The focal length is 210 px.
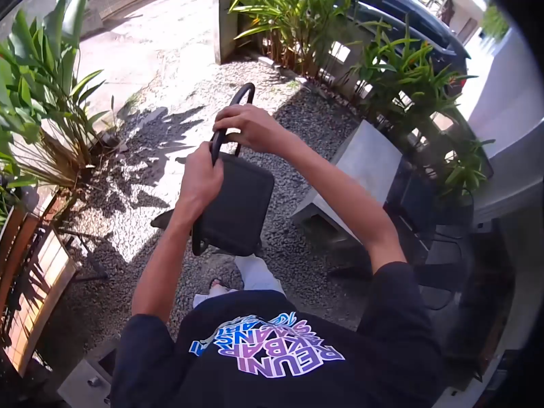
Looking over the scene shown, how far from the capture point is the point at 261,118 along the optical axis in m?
0.338

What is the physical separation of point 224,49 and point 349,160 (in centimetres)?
148.2

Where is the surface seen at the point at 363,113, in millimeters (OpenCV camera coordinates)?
(921, -858, 1769)

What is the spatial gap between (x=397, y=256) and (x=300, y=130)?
1.536 meters

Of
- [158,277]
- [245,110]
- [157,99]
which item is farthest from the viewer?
[157,99]

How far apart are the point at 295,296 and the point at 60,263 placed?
61.14 inches

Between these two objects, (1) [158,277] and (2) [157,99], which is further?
(2) [157,99]

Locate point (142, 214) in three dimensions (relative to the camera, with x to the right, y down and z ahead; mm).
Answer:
(-917, 82, 1294)

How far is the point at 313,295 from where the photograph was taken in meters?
1.409

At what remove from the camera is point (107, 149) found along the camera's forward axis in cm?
130.6

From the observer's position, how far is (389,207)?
59.62 inches

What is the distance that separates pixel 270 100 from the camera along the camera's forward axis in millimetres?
1661

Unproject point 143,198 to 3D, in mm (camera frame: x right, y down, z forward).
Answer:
(-930, -34, 1317)

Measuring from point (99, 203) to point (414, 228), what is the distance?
2.572m

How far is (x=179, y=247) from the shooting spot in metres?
0.300

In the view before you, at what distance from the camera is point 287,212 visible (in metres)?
1.483

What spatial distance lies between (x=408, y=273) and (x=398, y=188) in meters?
1.597

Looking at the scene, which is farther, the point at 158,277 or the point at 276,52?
the point at 276,52

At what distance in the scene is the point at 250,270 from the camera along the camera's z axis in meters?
0.884

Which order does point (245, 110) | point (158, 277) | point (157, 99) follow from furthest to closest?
1. point (157, 99)
2. point (245, 110)
3. point (158, 277)

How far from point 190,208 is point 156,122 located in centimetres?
162.3

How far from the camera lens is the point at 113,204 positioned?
1234 millimetres
